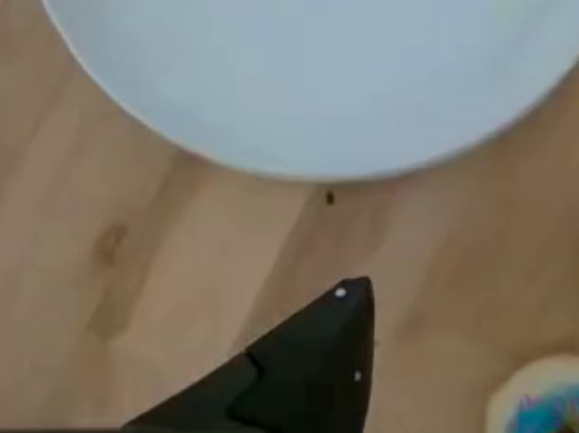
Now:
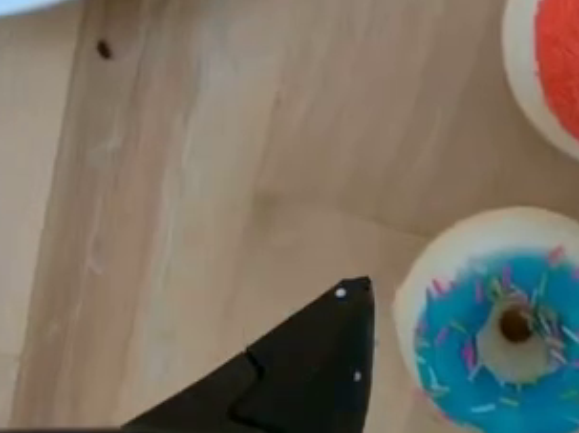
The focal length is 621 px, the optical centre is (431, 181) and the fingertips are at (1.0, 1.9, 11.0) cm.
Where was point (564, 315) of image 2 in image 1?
out of view
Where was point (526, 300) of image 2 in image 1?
out of view
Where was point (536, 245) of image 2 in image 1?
out of view
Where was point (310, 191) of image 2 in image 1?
[446, 320]
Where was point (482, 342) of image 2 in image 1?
out of view
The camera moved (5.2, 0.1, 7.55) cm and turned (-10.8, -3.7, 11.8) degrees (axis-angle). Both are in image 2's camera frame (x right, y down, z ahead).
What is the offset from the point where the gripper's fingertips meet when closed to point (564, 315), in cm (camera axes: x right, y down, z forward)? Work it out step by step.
Same point in image 1: out of view, so can't triangulate
Depth by eye: about 12.4 cm
Right of the camera = (x - centre x) * depth / focal length = (564 - 431) * 12.4 / 621 = 2.7 cm
Down from the camera = (y - centre y) * depth / focal length = (315 - 181) * 12.4 / 621 = 2.7 cm
Offset = (right, down, depth) - fingertips = (2.7, 2.7, 12.4) - (1.0, 1.9, 11.0) = (1.7, 0.8, 1.4) cm
Would the fingertips close on that exact spot? maybe
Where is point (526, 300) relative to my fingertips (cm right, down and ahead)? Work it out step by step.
Same point in image 1: out of view, so can't triangulate
Depth by eye: about 12.4 cm
Right of the camera = (x - centre x) * depth / focal length = (526 - 431) * 12.4 / 621 = 1.9 cm
Down from the camera = (y - centre y) * depth / focal length = (300 - 181) * 12.4 / 621 = 2.4 cm
Offset = (right, down, depth) - fingertips = (1.9, 2.4, 12.4) - (1.0, 1.9, 11.0) = (0.9, 0.5, 1.4) cm
Would the fingertips close on that exact spot? maybe
